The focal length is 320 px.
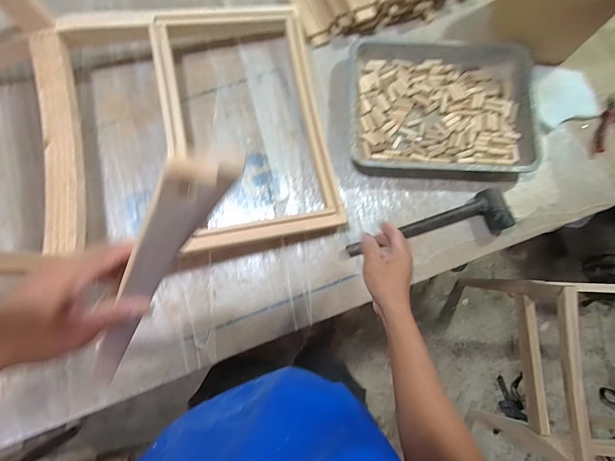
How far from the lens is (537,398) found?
35.69 inches

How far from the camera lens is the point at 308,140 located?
0.67 metres

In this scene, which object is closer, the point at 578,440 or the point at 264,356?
the point at 578,440

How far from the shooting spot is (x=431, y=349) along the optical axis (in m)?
1.40

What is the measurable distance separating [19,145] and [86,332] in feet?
2.02

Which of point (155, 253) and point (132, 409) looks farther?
point (132, 409)

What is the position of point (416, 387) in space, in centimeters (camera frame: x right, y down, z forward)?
(13.3, 19.1, 38.9)

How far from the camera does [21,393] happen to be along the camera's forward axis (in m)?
0.59

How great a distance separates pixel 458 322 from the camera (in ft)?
4.48

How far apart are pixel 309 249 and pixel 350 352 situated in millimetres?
866

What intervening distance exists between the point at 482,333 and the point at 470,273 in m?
0.25

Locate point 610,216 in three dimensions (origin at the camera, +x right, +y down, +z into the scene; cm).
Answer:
(129.2, -6.0, 135.9)

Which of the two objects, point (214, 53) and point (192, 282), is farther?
point (214, 53)

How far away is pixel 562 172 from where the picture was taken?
2.196 ft

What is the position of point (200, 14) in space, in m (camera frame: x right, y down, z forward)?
(-0.220, -0.446, 0.657)

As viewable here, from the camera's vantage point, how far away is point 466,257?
2.130 ft

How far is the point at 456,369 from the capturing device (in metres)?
1.32

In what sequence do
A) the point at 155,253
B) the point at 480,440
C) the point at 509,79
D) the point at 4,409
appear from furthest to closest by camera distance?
the point at 480,440
the point at 509,79
the point at 4,409
the point at 155,253

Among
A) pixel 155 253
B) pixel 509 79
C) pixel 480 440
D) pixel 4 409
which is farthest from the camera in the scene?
pixel 480 440

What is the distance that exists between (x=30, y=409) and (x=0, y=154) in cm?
51.5

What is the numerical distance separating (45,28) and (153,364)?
0.67 m

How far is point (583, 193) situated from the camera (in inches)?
25.98

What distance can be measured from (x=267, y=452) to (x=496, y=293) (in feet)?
4.39
